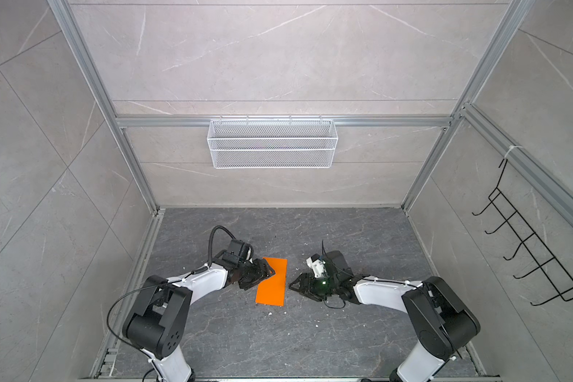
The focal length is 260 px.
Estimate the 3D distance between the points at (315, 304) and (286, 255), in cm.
23.0
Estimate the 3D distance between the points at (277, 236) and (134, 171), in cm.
64.3
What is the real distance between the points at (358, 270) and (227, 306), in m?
0.515
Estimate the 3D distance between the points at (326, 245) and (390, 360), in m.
0.461
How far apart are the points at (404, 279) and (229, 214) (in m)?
0.773
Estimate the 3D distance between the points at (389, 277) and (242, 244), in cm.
59.5
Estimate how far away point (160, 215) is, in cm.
124.4
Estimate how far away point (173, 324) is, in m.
0.473
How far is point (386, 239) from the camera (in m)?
1.123
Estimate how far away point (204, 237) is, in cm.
112.6
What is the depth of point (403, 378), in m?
0.641
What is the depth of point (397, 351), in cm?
83.2
